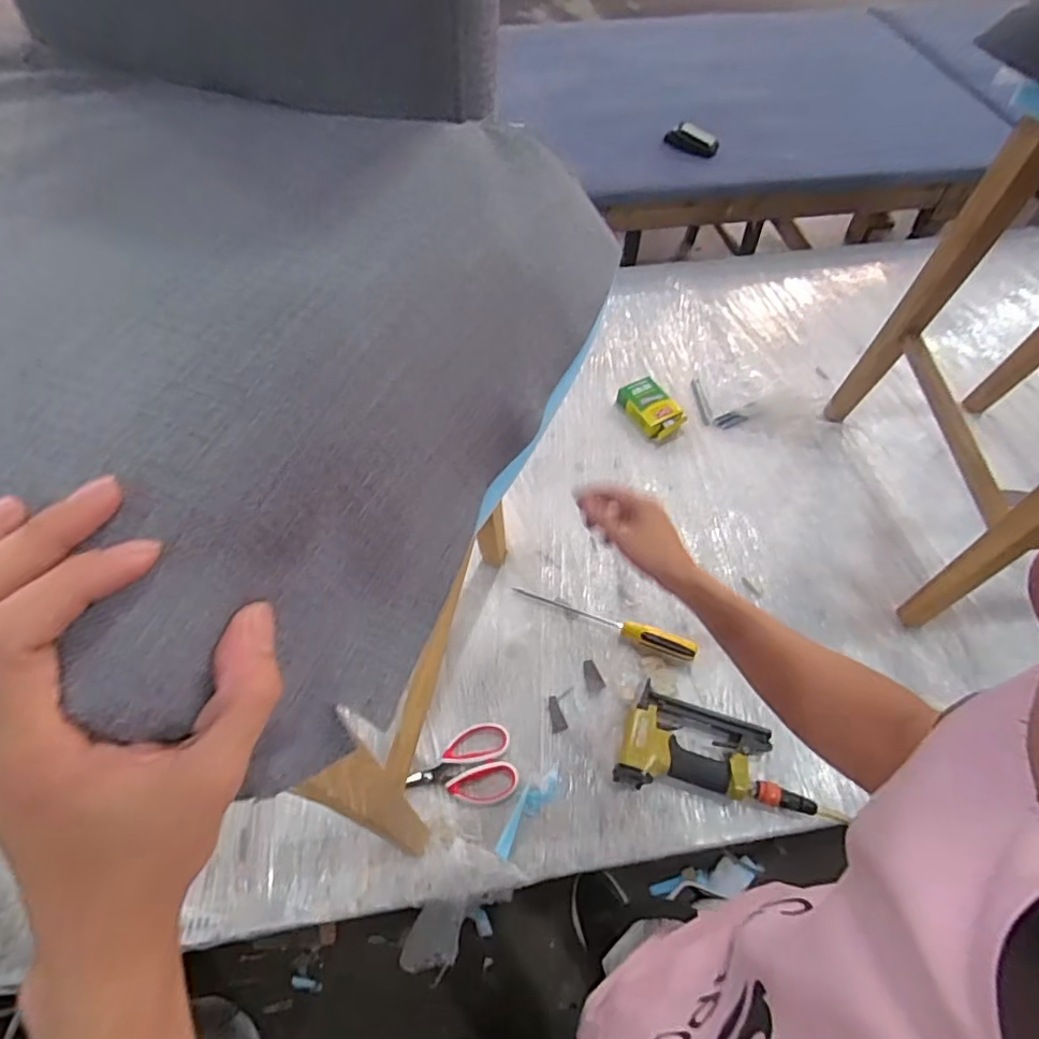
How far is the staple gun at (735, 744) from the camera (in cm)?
80.3
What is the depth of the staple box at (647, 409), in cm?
114.5
